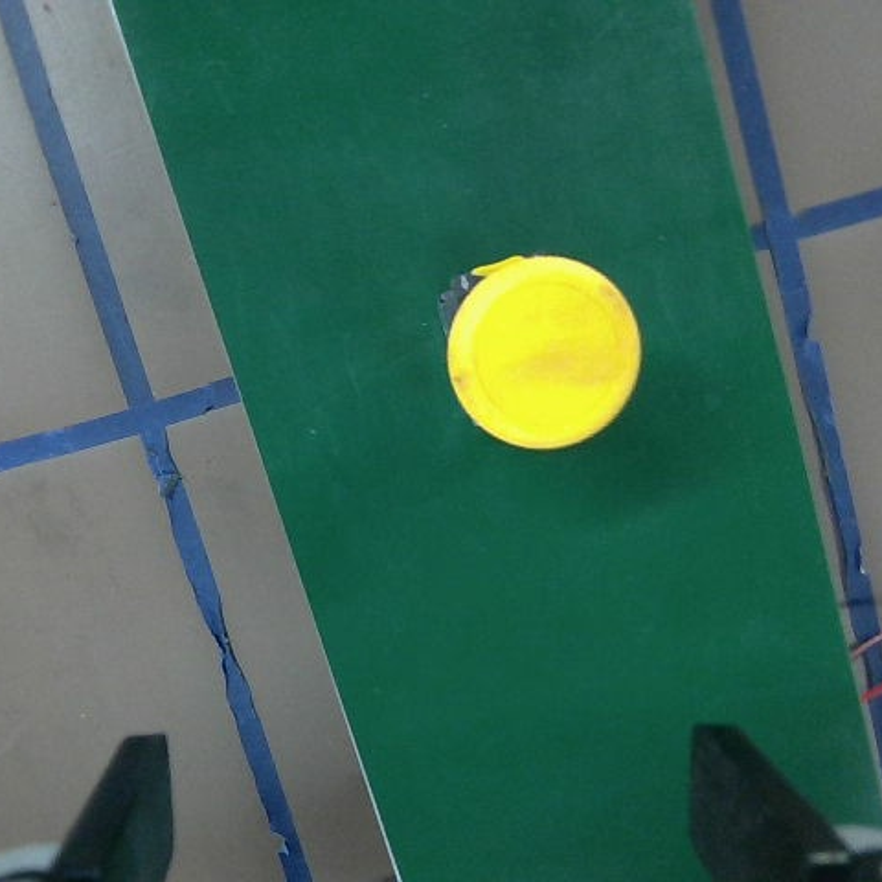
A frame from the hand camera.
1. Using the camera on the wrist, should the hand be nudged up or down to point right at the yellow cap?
up
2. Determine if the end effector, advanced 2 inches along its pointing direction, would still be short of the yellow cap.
no
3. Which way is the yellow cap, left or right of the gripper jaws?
right
